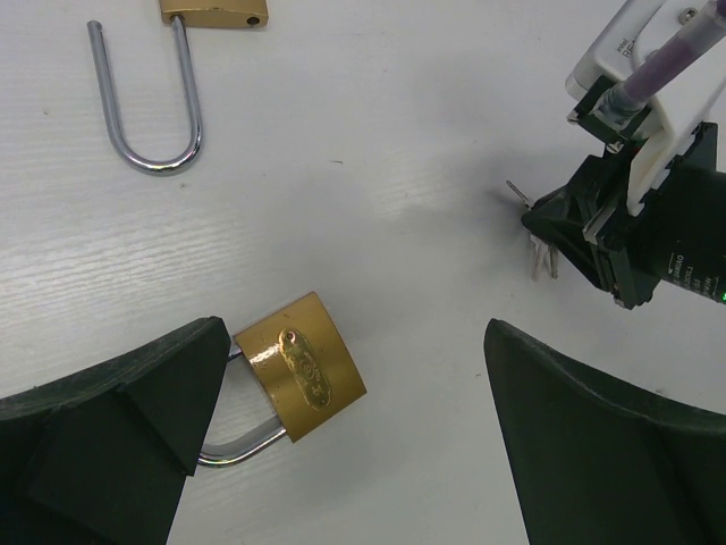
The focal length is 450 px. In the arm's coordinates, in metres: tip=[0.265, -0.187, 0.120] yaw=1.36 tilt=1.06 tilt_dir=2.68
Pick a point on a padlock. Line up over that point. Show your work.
Padlock: pixel (301, 366)
Where the gripper would land: (287, 325)
Error right in the image: about 0.008 m
Error up in the image: about -0.022 m
Image right, in the arm's axes = (cos(yaw), sin(yaw)) = (cos(1.36), sin(1.36)) = (0.209, 0.978)
Image up, in the arm's axes = (-sin(yaw), cos(yaw)) = (-0.978, 0.209)
Move = error right * image right + error up * image up = 0.008 * (0.209, 0.978) + (-0.022) * (-0.978, 0.209) = (0.023, 0.003) m
Goal = tip + move = (0.265, -0.187) + (0.023, 0.003) = (0.288, -0.184) m
Distance to move = sqrt(0.023^2 + 0.003^2) = 0.023 m
Lined up already (within 0.02 m)? 0.023 >= 0.02, so no
